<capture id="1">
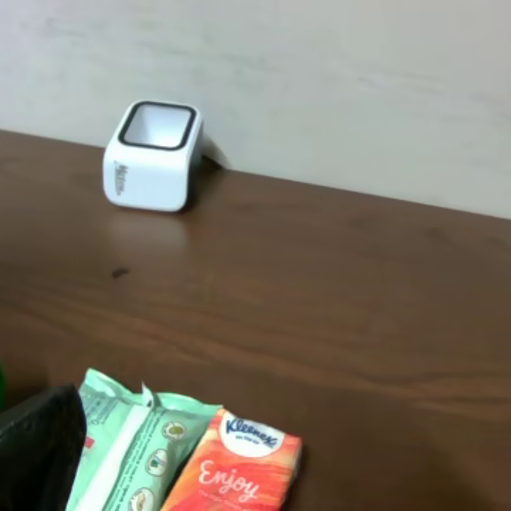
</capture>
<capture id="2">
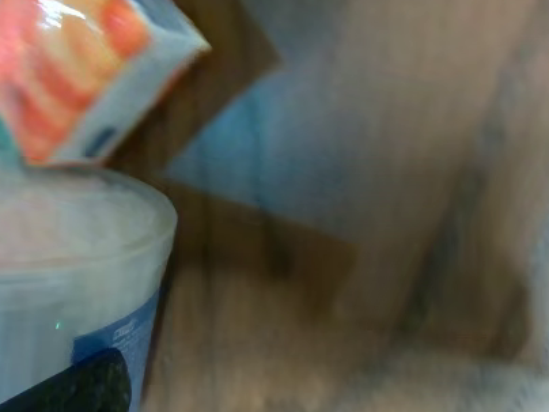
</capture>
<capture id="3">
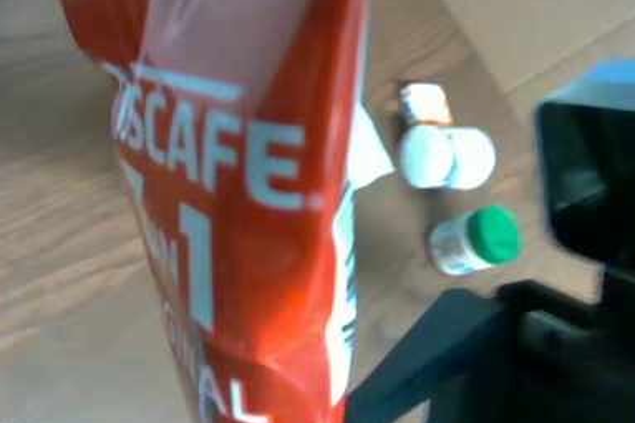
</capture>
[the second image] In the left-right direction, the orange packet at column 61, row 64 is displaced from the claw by 0.07 m left.
